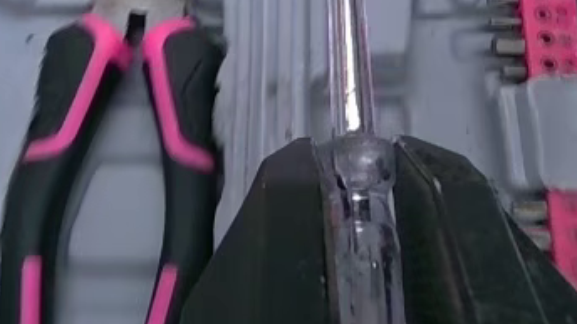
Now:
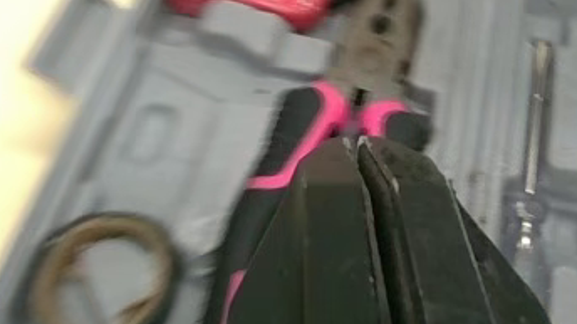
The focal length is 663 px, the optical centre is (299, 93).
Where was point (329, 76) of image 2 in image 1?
[99, 4]
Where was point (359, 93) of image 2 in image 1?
[137, 17]
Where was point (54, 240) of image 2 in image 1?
out of view
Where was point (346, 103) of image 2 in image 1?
[120, 33]
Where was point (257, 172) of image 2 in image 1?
[31, 136]
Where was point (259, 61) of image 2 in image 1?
[16, 3]
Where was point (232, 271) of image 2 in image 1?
[21, 259]
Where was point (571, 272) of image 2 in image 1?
hidden
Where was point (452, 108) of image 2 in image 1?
[241, 12]
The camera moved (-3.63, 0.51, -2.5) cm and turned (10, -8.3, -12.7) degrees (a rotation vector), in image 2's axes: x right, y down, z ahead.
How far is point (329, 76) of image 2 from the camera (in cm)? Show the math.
Match in image 1: (99, 4)
Lens distortion: small
Corrected for the turn = (99, 4) rotated by (-10, 8.3, 12.7) degrees = (212, 91)
Parallax in x = 212 - 329 = -117 px
Pixels from centre = 212 - 299 = -87 px
Depth = (focal length × move right - pixels from centre × move ahead) / parallax = (663 × (-3.63) - (-87) × (-2.5)) / (-117) = (-2406.69 - 217.5) / (-117) = -2624.19 / (-117) = 22.4 cm
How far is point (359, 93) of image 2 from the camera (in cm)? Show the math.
Match in image 1: (137, 17)
Lens distortion: small
Corrected for the turn = (137, 17) rotated by (-10, 8.3, 12.7) degrees = (244, 111)
Parallax in x = 244 - 359 = -115 px
Pixels from centre = 244 - 299 = -55 px
Depth = (focal length × move right - pixels from centre × move ahead) / parallax = (663 × (-3.63) - (-55) × (-2.5)) / (-115) = (-2406.69 - 137.5) / (-115) = -2544.19 / (-115) = 22.1 cm
